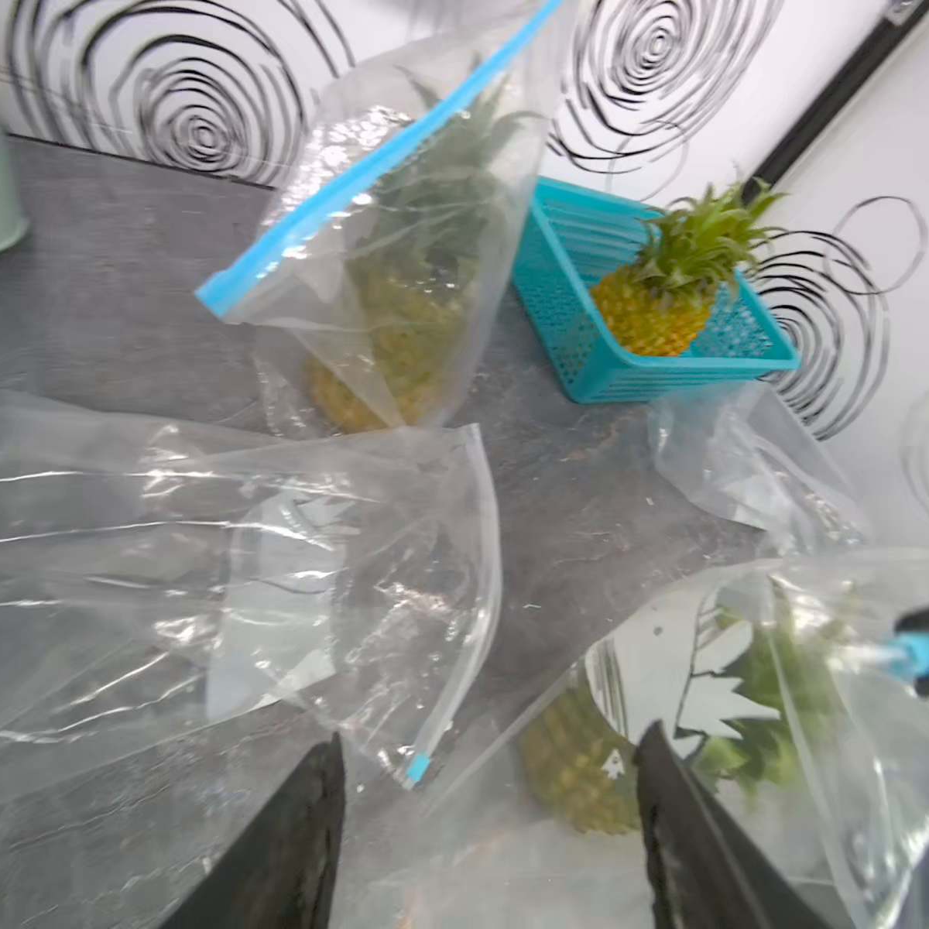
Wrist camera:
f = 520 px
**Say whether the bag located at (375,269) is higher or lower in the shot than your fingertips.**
higher

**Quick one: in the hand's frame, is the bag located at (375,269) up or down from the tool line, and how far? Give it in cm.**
up by 5.3 centimeters

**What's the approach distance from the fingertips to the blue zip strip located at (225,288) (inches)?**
6.0 inches

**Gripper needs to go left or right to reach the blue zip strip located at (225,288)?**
left

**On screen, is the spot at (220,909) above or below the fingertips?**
below

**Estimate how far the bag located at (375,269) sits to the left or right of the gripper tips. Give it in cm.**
left by 5.7 centimeters

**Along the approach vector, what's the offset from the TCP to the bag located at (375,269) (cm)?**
22.1 centimeters

